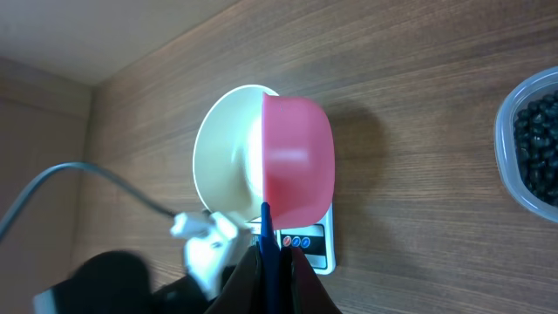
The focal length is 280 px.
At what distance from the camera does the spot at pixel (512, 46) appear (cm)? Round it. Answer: 28
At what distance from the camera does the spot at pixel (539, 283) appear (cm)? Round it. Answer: 24
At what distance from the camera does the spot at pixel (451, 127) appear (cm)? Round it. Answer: 30
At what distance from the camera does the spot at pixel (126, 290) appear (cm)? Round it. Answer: 20
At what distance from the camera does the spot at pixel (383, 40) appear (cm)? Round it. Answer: 36
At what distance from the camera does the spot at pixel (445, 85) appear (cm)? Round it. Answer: 31
